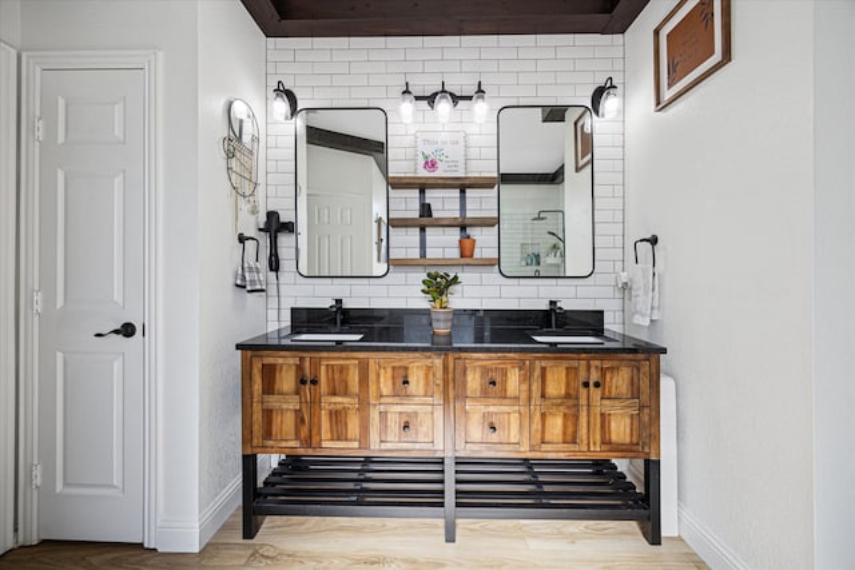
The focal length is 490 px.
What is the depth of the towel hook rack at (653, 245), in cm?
262.3
